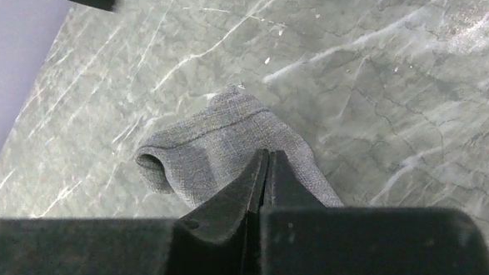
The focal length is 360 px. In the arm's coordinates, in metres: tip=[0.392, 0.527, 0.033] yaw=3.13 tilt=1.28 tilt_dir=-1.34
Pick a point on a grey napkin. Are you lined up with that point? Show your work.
Grey napkin: at (194, 156)
Going straight down, the gripper lands at: (297, 164)
Gap right in the picture: about -0.034 m
Gap up in the picture: about 0.004 m
Picture right, in the arm's axes = (cos(yaw), sin(yaw)) = (cos(3.13), sin(3.13)) = (-1.000, 0.012)
Picture up, in the arm's axes = (-sin(yaw), cos(yaw)) = (-0.012, -1.000)
Move = gap right * picture right + gap up * picture up = -0.034 * (-1.000, 0.012) + 0.004 * (-0.012, -1.000) = (0.034, -0.004) m
Goal = tip + move = (0.392, 0.527) + (0.034, -0.004) = (0.426, 0.523) m
Distance to move = sqrt(0.034^2 + (-0.004)^2) = 0.034 m
Lined up (within 0.02 m)? 0.034 >= 0.02, so no
